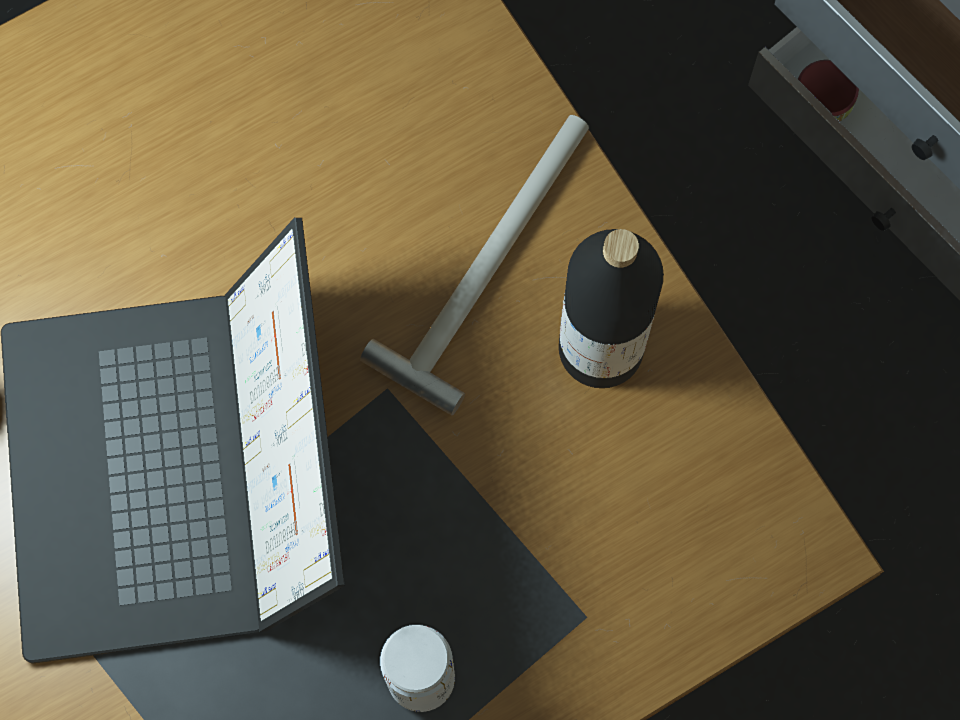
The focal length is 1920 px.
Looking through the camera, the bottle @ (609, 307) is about 173 centimetres away.
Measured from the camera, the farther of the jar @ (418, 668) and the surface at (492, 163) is the surface at (492, 163).
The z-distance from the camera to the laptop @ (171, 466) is 193 centimetres.
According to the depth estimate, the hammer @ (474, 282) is 197 centimetres from the camera.
